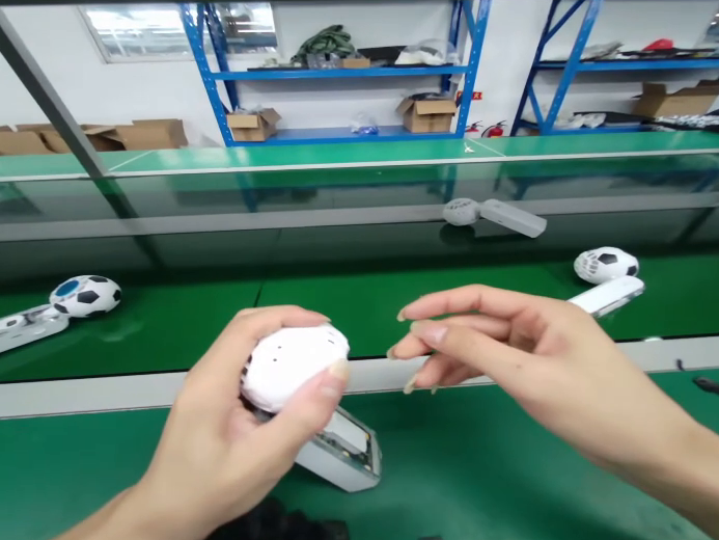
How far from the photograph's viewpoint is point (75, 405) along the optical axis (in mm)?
420

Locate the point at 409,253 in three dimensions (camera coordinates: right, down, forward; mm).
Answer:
(94, -42, 612)

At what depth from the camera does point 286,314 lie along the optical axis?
6.63 inches

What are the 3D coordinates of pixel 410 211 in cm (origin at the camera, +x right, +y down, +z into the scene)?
(9.7, -14.7, 61.0)

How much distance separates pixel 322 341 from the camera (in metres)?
0.173

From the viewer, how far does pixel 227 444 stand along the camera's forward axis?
14.9cm

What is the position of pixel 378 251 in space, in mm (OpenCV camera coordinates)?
(35, -47, 612)

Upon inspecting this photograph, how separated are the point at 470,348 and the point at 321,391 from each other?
74 mm

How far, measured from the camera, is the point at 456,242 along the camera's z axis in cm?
60.5

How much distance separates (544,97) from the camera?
8.308ft

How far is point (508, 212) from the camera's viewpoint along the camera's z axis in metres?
0.533

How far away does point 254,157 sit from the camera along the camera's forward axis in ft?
8.549

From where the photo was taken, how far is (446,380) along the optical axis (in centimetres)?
19.2
